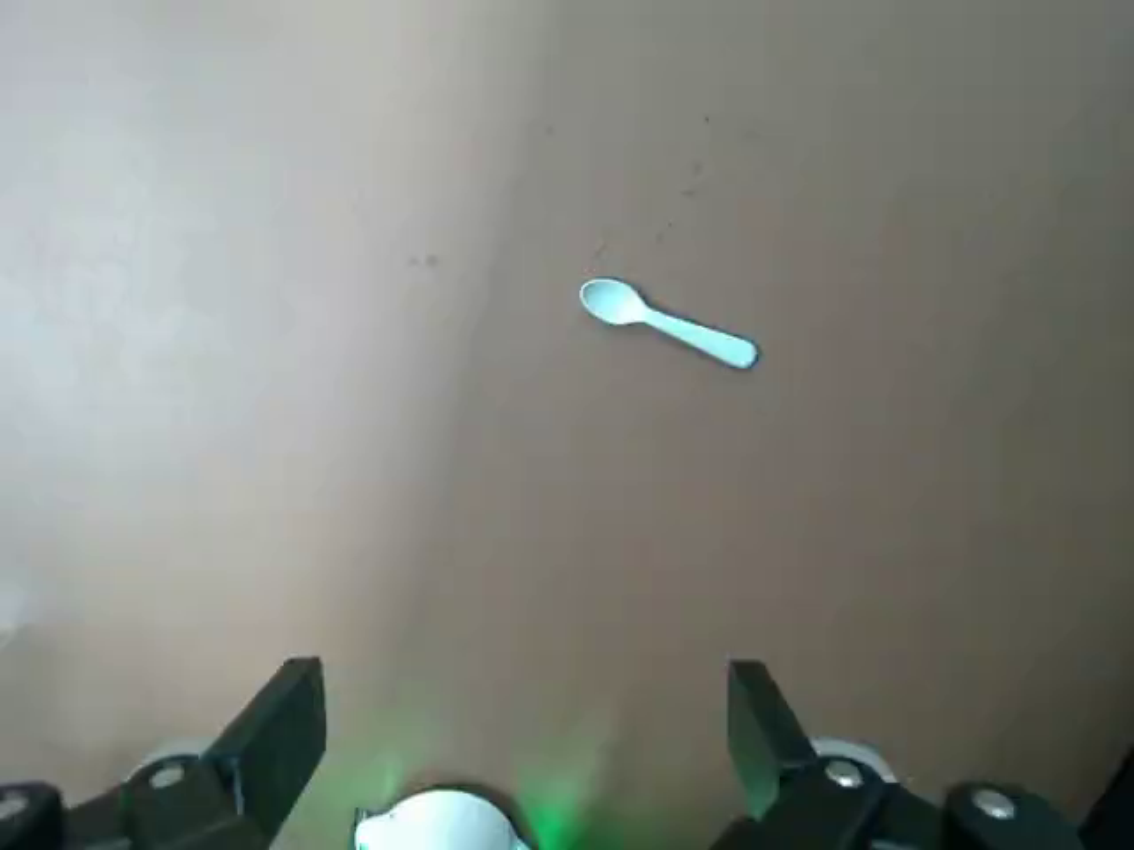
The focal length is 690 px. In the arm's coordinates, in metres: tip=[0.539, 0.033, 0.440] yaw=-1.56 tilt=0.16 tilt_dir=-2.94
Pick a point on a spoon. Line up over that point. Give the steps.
Spoon: pixel (608, 300)
Where the gripper would land: (543, 352)
Error right in the image ≈ 0.053 m
Error up in the image ≈ 0.042 m
Image right, in the arm's axes = (cos(yaw), sin(yaw)) = (cos(-1.56), sin(-1.56)) = (0.011, -1.000)
Image up, in the arm's axes = (-sin(yaw), cos(yaw)) = (1.000, 0.011)
Move = error right · image right + error up · image up = 0.053 · (0.011, -1.000) + 0.042 · (1.000, 0.011) = (0.043, -0.053) m
Goal = tip + move = (0.539, 0.033) + (0.043, -0.053) = (0.582, -0.020) m
Length of the move = √(0.043² + (-0.053)²) = 0.068 m
Lined up already (within 0.02 m)? 0.068 ≥ 0.02, so no
